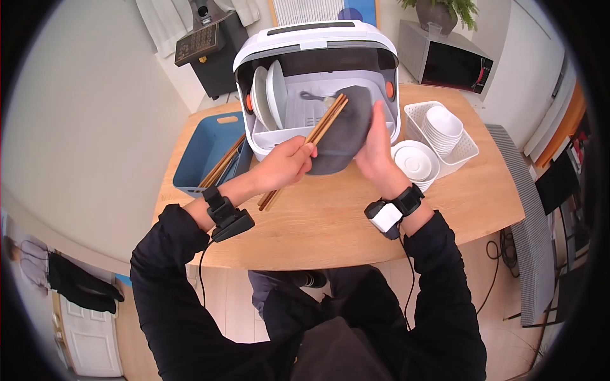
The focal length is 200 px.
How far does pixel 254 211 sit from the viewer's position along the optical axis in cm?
45.2

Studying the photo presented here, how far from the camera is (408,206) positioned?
25.9 centimetres

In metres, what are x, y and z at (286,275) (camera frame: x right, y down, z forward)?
(-0.045, 0.361, 0.726)

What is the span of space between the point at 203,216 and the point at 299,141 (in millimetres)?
182

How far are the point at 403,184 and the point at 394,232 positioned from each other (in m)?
0.079

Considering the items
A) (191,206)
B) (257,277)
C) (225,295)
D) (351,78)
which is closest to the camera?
(191,206)

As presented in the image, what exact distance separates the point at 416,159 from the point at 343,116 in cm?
19.3

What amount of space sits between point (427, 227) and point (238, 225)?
0.300m

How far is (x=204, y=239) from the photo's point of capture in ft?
0.812

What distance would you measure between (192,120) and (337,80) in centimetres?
57.8

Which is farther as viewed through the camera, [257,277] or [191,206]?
[257,277]

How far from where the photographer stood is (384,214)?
275 mm

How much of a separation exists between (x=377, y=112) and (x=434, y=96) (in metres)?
0.608

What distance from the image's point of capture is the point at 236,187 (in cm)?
25.2

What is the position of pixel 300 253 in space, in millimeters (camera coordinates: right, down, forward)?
(4, 141, 387)

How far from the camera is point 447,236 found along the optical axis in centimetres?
23.6

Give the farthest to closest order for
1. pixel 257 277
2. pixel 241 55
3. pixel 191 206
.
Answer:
pixel 257 277 > pixel 241 55 > pixel 191 206

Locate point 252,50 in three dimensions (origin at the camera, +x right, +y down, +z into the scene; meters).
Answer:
(-0.096, -0.283, 0.330)

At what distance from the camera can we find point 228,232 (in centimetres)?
28.5

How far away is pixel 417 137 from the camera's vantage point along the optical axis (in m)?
0.406

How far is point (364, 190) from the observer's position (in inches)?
17.21

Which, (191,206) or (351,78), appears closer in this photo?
(191,206)
